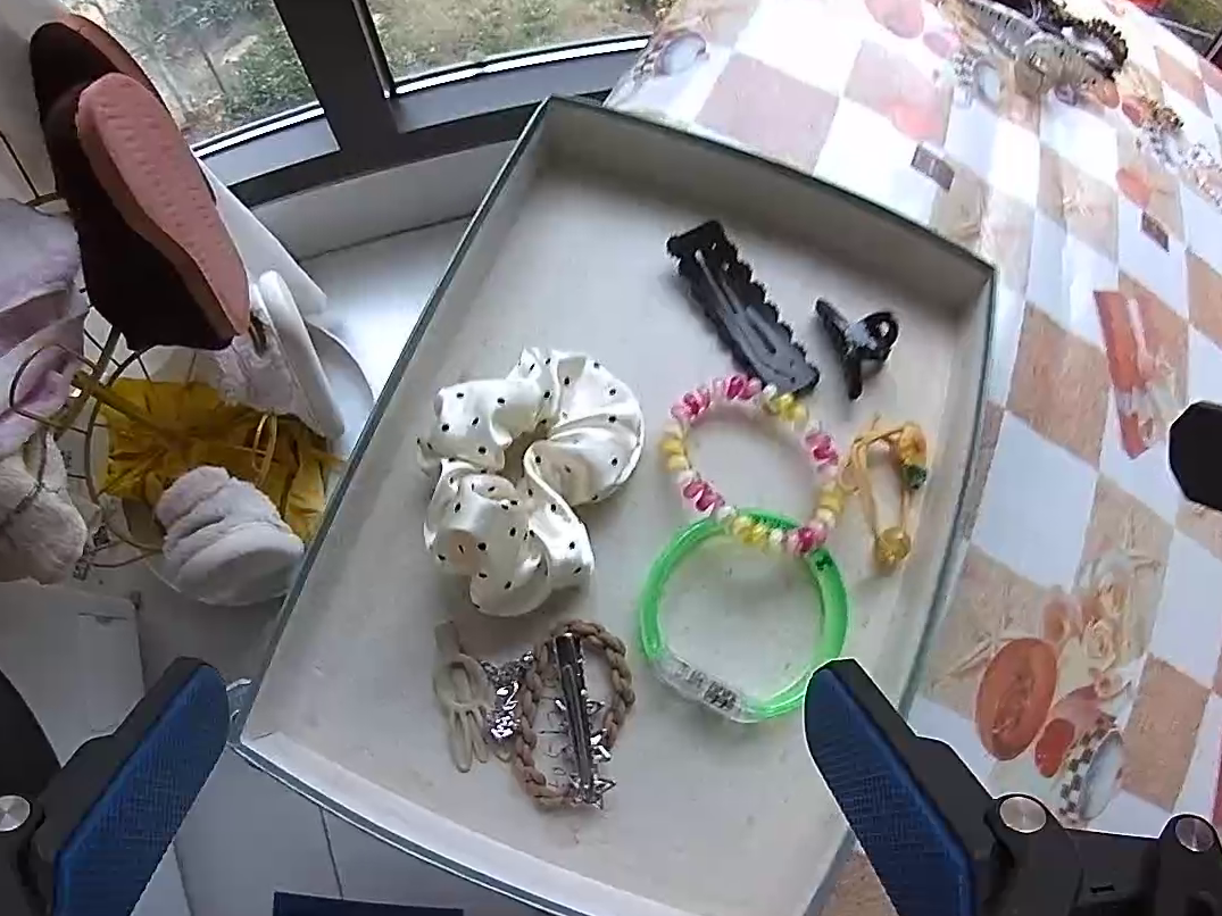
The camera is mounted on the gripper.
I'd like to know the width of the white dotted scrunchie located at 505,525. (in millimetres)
61
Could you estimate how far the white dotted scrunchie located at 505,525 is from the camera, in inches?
8
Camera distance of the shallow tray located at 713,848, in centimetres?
22
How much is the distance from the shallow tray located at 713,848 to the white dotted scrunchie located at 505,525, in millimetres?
147
